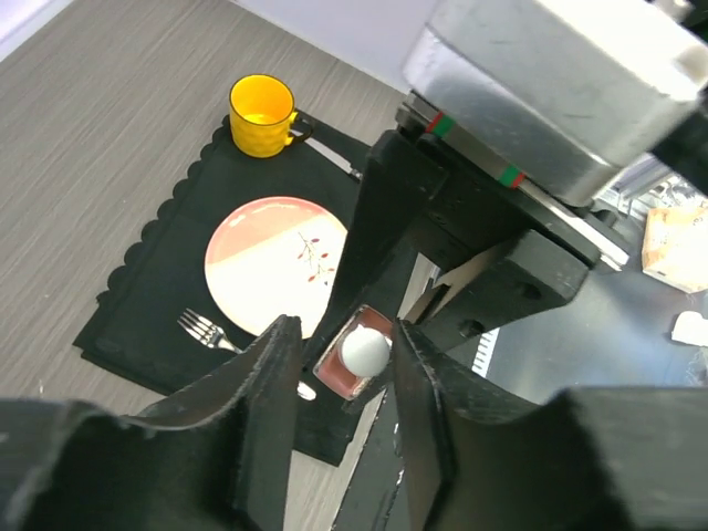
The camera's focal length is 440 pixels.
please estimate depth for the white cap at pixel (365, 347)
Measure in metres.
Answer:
0.136 metres.
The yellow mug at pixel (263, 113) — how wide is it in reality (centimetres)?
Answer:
10.3 centimetres.
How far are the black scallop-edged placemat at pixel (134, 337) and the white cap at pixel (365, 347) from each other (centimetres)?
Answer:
48.0 centimetres.
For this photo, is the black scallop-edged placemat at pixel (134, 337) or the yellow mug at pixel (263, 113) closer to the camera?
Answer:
The black scallop-edged placemat.
